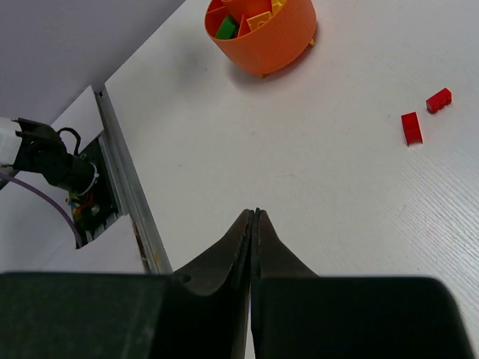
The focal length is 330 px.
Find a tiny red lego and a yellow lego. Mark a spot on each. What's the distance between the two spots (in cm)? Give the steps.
Tiny red lego: pixel (441, 99), depth ≈ 35.2 cm
Yellow lego: pixel (256, 21), depth ≈ 44.3 cm
Gap in the image plane ≈ 23.7 cm
Depth gap = 44.3 − 35.2 = 9.1 cm
Distance = √(gap in the image plane² + depth gap²) = √(23.7² + 9.1²) = 25.4 cm
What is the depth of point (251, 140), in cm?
48.2
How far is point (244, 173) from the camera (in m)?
0.463
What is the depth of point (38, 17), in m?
0.671
